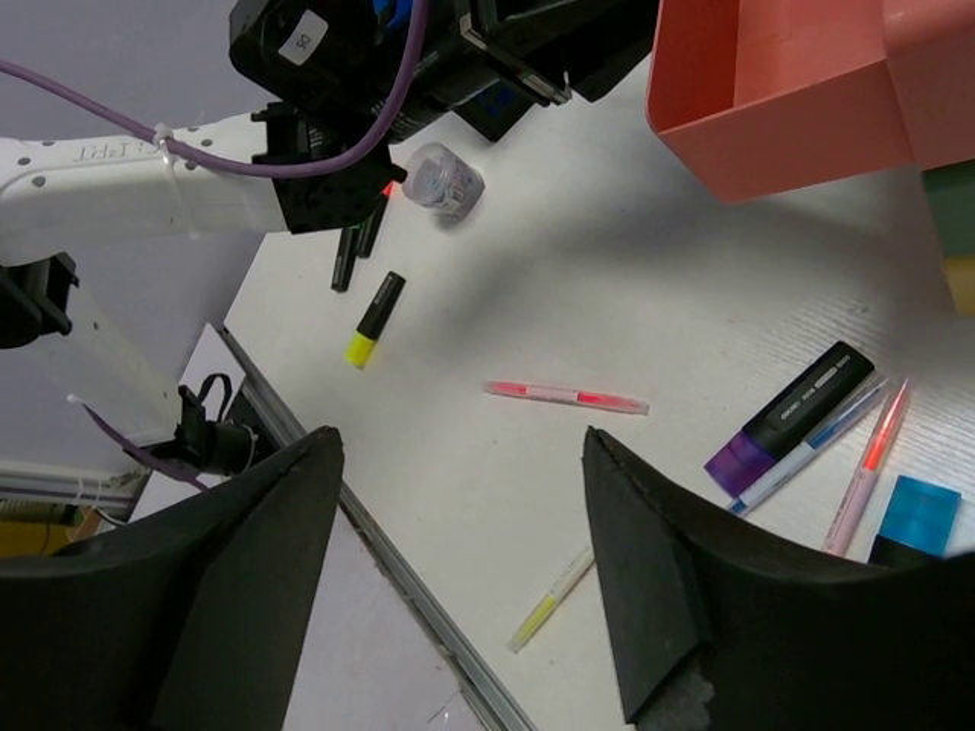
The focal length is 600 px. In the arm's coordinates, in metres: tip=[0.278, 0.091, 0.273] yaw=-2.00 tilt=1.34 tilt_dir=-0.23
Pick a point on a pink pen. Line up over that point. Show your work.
Pink pen: pixel (888, 425)
Where the gripper would land: (770, 536)
Gap right in the image ≈ 0.069 m
Gap up in the image ≈ 0.050 m
Image right, in the arm's axes = (cos(yaw), sin(yaw)) = (cos(-2.00), sin(-2.00)) = (-0.416, -0.909)
Image up, in the arm's axes = (-sin(yaw), cos(yaw)) = (0.909, -0.416)
Move = gap right × image right + gap up × image up = 0.069 × (-0.416, -0.909) + 0.050 × (0.909, -0.416) = (0.017, -0.084) m
New position = tip + move = (0.278, 0.091) + (0.017, -0.084) = (0.295, 0.007) m
Distance to move = √(0.017² + (-0.084)²) = 0.086 m
Lined up already (within 0.02 m)? 0.086 ≥ 0.02, so no
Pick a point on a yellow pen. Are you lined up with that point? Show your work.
Yellow pen: pixel (576, 570)
Where the gripper would land: (770, 536)
Gap right in the image ≈ -0.127 m
Gap up in the image ≈ -0.014 m
Image right, in the arm's axes = (cos(yaw), sin(yaw)) = (cos(-2.00), sin(-2.00)) = (-0.416, -0.909)
Image up, in the arm's axes = (-sin(yaw), cos(yaw)) = (0.909, -0.416)
Move = gap right × image right + gap up × image up = -0.127 × (-0.416, -0.909) + (-0.014) × (0.909, -0.416) = (0.040, 0.121) m
New position = tip + move = (0.278, 0.091) + (0.040, 0.121) = (0.318, 0.212) m
Distance to move = √(0.040² + 0.121²) = 0.127 m
Lined up (within 0.02 m)? 0.127 ≥ 0.02, so no
